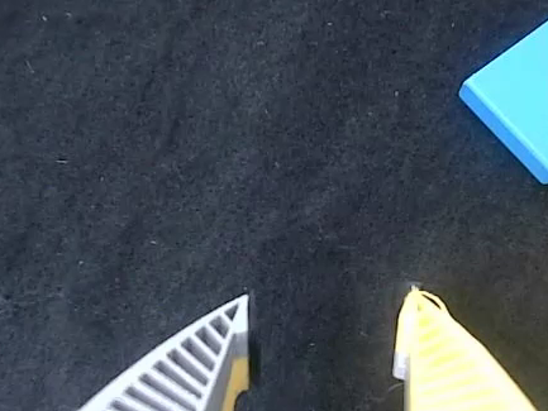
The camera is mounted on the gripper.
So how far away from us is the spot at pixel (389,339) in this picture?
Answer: 142mm
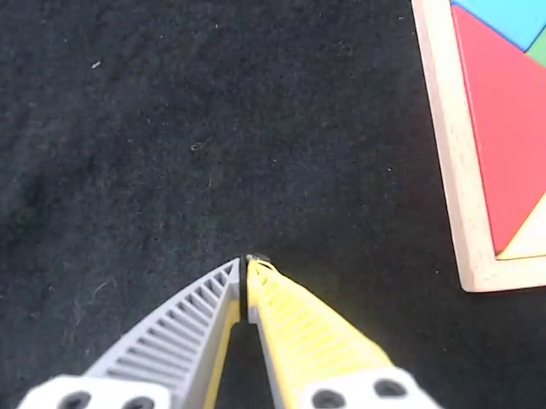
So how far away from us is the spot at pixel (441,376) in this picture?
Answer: 135mm
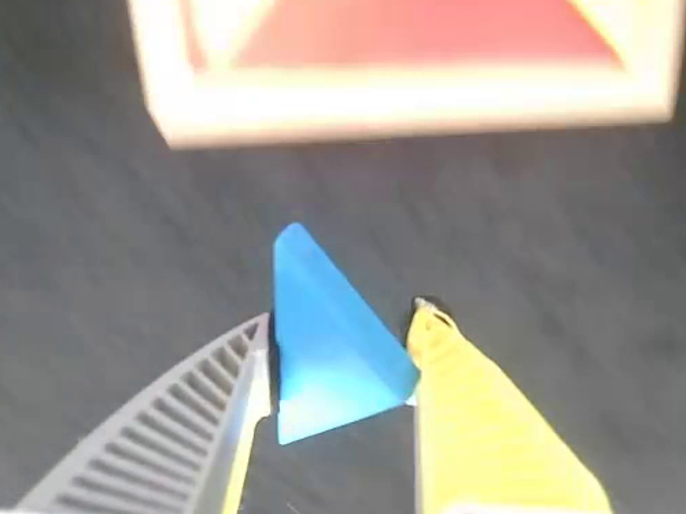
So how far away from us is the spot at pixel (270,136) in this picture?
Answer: 158mm
